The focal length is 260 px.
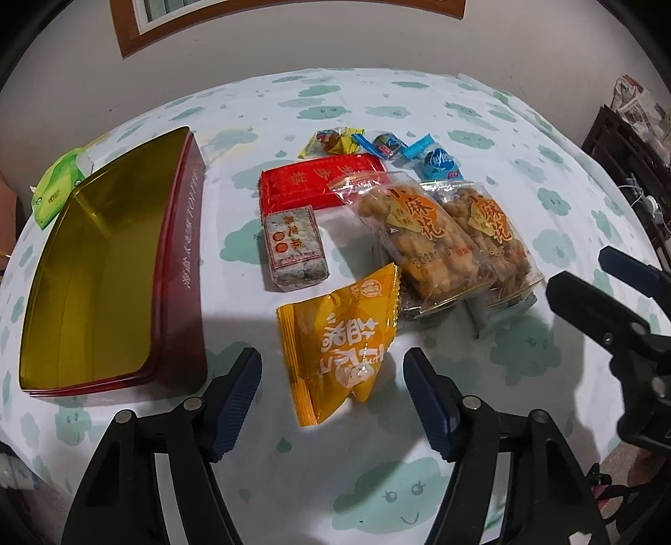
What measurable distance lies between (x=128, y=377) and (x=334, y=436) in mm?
104

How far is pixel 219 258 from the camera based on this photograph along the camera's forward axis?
0.560 feet

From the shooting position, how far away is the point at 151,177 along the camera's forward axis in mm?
218

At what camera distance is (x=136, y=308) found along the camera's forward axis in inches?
5.98

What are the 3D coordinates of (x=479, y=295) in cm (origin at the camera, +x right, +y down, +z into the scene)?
(8.3, 0.6, 13.0)

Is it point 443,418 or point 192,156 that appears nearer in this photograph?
point 443,418

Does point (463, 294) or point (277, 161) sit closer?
point (463, 294)

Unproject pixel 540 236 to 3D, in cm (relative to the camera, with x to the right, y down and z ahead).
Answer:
(19.3, -4.6, 18.2)

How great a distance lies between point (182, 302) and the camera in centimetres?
12.4

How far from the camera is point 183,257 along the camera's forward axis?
14.0 centimetres

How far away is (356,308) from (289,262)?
0.166 ft

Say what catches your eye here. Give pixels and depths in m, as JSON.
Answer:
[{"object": "orange snack packet", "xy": [342, 336], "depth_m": 0.106}, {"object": "open toffee tin", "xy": [180, 235], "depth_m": 0.140}]

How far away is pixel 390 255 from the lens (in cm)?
12.6

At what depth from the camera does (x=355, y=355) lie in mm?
99

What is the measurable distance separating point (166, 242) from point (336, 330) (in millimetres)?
103

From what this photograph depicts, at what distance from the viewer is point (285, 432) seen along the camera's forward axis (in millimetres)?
118

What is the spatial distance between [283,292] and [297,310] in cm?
2.3

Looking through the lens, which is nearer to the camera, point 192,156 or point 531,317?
point 531,317
